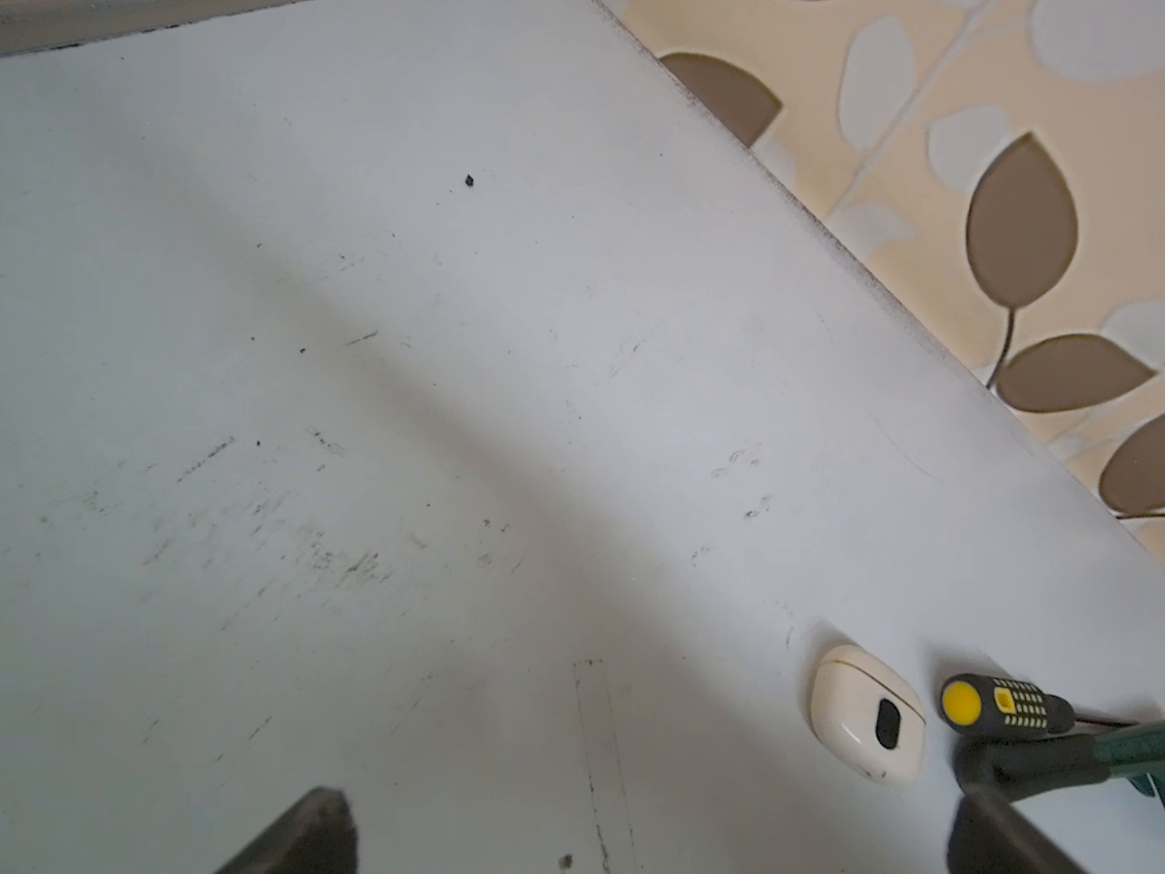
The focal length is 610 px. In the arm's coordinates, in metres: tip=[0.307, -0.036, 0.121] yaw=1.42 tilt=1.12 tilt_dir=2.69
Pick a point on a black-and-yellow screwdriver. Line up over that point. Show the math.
Black-and-yellow screwdriver: at (985, 705)
Where the gripper would land: (444, 865)
Offset right in the picture: about 0.225 m
Offset up in the picture: about 0.061 m
Picture right, in the arm's axes = (cos(yaw), sin(yaw)) = (cos(1.42), sin(1.42)) = (0.150, 0.989)
Picture up, in the arm's axes = (-sin(yaw), cos(yaw)) = (-0.989, 0.150)
Move = offset right * picture right + offset up * picture up = 0.225 * (0.150, 0.989) + 0.061 * (-0.989, 0.150) = (-0.027, 0.232) m
Target = tip + move = (0.307, -0.036) + (-0.027, 0.232) = (0.280, 0.196) m
Length of the move = sqrt((-0.027)^2 + 0.232^2) = 0.234 m
Already lined up (within 0.02 m)? 0.234 >= 0.02, so no
